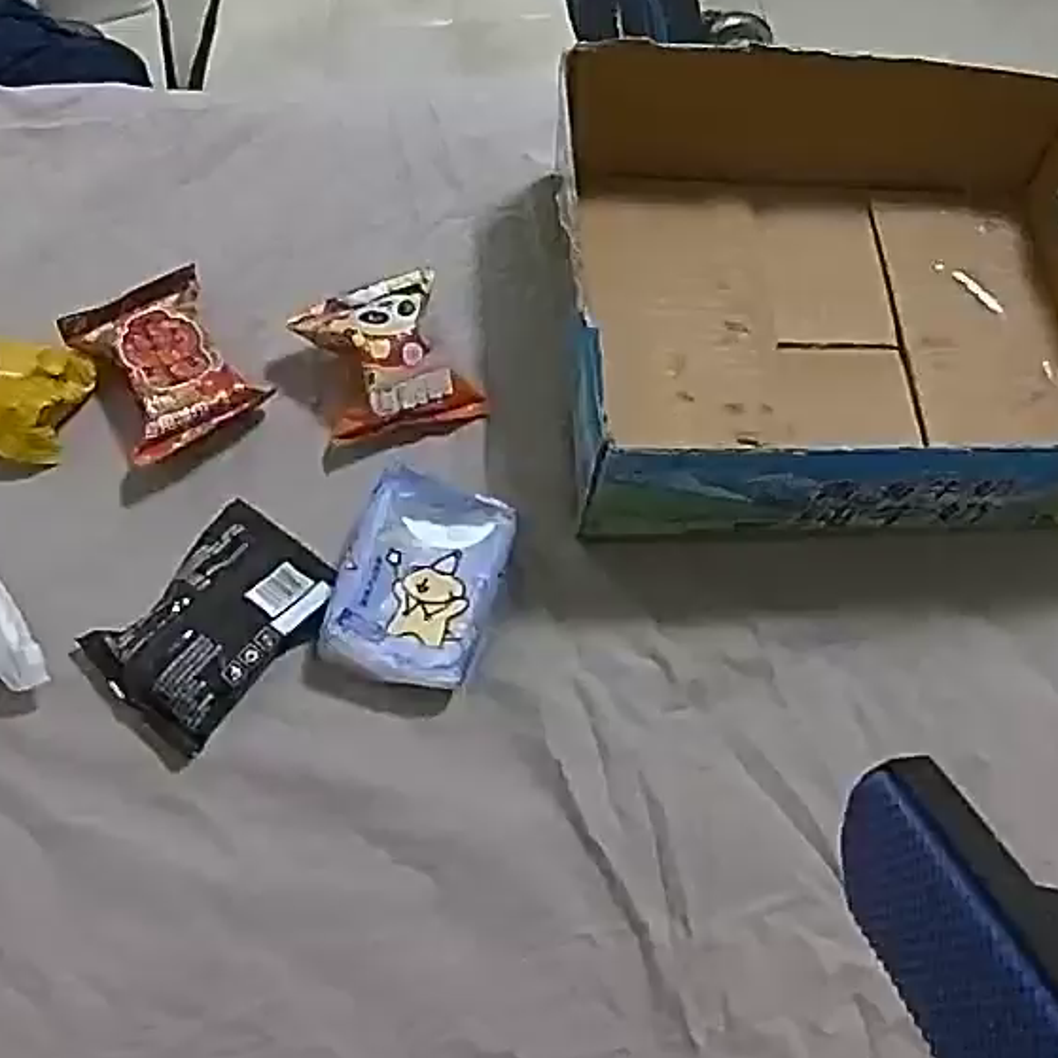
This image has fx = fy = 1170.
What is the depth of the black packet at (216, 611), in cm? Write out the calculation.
Real span ≈ 11.9 cm
Endpoints: (127, 705), (289, 536)
Apparent span = √((289 − 127)² + (705 − 536)²) = 234 px
Depth = focal length × real span / apparent span = 1170 × 11.9 / 234 = 59.5 cm
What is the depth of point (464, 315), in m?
0.65
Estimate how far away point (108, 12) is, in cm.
126.0
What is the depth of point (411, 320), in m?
0.60
